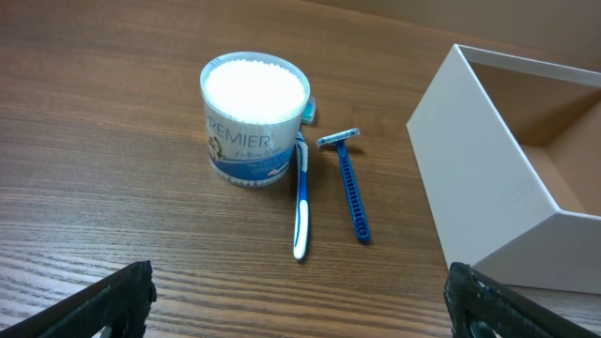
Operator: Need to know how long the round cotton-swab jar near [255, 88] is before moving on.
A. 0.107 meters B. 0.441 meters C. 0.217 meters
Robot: A
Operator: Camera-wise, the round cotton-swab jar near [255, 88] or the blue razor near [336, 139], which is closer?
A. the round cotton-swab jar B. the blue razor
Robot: A
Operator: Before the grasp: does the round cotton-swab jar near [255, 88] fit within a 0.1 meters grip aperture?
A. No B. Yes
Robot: B
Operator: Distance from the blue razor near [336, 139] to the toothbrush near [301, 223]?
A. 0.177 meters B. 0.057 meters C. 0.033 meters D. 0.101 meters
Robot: D
